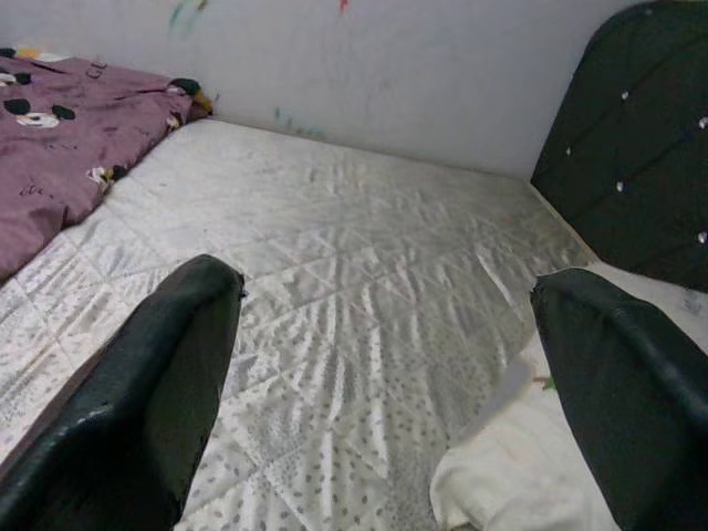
Tell me if the spot at pixel [332, 436] is nearer to the camera than 670 mm. Yep.
Is the gap between the camera and the spot at pixel [386, 433] smaller than 1000 mm? Yep.
Out of the spot at pixel [80, 303] and the spot at pixel [134, 190], which one is the farther away? The spot at pixel [134, 190].
What distance is there between the spot at pixel [175, 250] and the spot at pixel [537, 160] in millimetres? Roughly 1105 mm.
Check whether the spot at pixel [632, 101] lies at a greater depth than the spot at pixel [175, 250]. Yep.
